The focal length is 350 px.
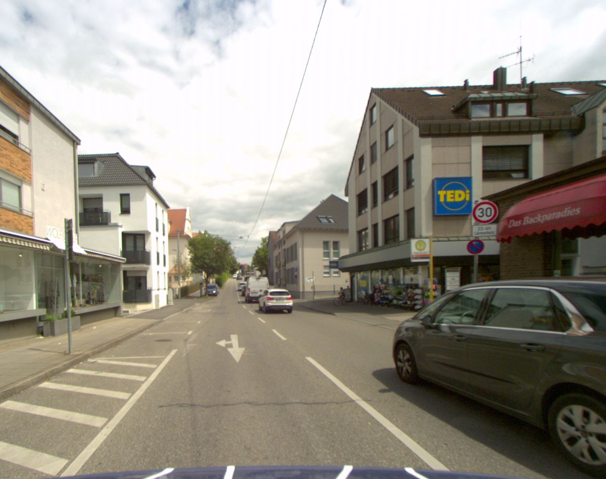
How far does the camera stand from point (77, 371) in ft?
21.0

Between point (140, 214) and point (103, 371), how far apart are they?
827 inches

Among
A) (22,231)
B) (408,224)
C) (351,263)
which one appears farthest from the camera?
(351,263)

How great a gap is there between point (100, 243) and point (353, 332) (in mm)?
19955

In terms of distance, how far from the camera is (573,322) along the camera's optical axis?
11.3 ft

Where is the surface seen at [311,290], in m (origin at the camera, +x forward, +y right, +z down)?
(40.96, 0.62, 6.00)

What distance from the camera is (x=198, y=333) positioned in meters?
13.1

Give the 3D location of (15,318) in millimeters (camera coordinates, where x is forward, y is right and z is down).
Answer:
(8354, -8256, 2154)

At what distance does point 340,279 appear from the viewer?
4312cm

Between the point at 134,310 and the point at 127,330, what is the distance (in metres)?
12.5

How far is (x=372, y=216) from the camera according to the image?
93.3ft

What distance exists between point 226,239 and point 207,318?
24252 millimetres

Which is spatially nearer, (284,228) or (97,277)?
(97,277)

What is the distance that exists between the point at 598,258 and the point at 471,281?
10.1 metres

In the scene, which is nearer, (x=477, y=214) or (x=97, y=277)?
(x=477, y=214)

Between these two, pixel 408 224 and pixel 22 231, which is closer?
pixel 22 231

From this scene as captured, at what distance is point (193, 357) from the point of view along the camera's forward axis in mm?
8230

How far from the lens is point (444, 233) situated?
70.1 ft

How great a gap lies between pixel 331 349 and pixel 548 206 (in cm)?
584

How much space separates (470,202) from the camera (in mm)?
21564

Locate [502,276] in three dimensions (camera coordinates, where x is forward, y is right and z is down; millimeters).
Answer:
(11614, 5644, 1200)

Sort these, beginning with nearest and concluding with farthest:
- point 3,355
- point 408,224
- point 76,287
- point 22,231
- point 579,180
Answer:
1. point 3,355
2. point 579,180
3. point 22,231
4. point 76,287
5. point 408,224

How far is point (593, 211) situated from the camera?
8117mm
